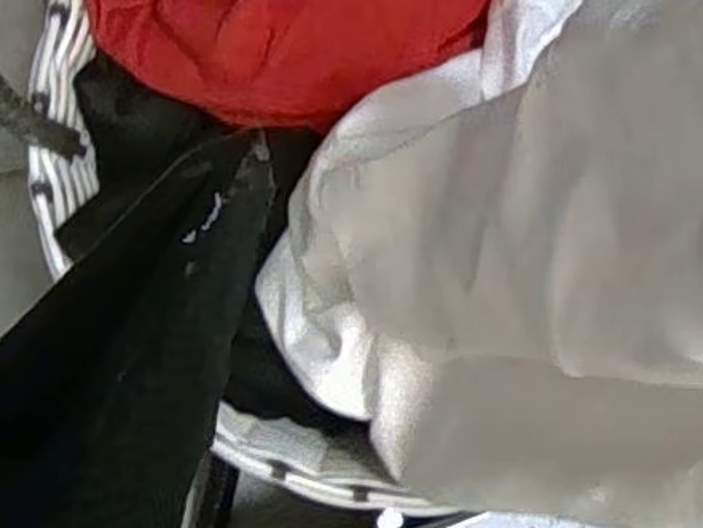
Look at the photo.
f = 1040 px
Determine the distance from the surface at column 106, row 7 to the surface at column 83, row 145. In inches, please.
2.5 in

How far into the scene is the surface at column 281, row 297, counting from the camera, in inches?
18.2 in

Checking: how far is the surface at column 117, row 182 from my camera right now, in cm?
49.6 cm

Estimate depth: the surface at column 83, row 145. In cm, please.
49.9 cm

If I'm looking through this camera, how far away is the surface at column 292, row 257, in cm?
46.1 cm

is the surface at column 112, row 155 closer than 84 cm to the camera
yep

